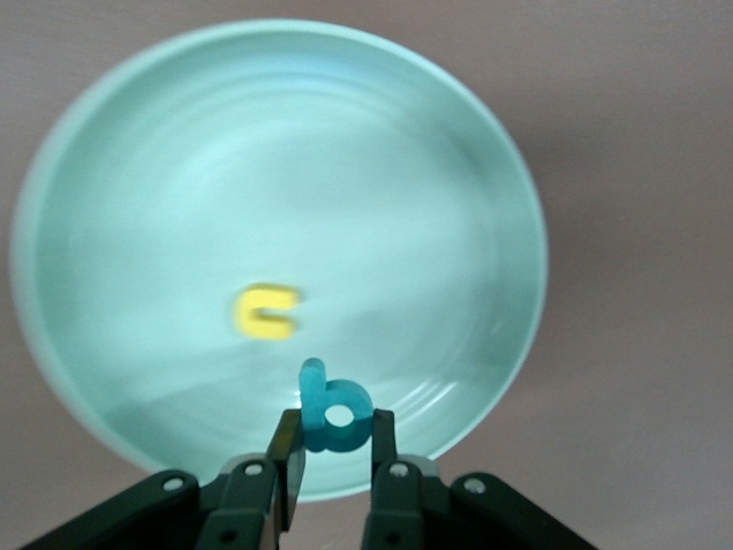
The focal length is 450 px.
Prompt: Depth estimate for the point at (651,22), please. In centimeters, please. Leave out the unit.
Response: 17.8

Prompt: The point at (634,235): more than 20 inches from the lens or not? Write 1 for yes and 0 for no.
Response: 0

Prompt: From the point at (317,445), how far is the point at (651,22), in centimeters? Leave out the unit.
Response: 20.9

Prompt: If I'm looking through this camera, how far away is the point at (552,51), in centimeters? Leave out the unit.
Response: 17.7

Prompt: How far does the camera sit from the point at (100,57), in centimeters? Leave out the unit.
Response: 15.9

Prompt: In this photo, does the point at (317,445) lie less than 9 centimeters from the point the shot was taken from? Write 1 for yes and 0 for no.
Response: 0

